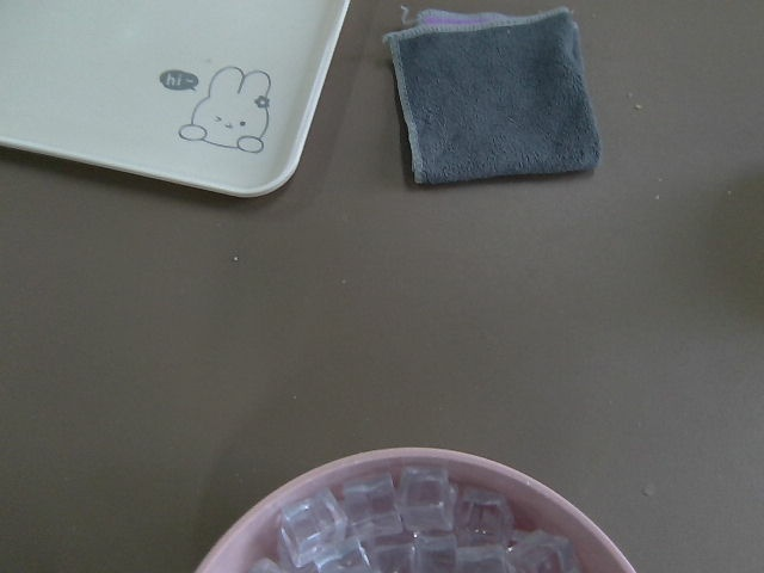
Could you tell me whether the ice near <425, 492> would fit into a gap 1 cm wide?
No.
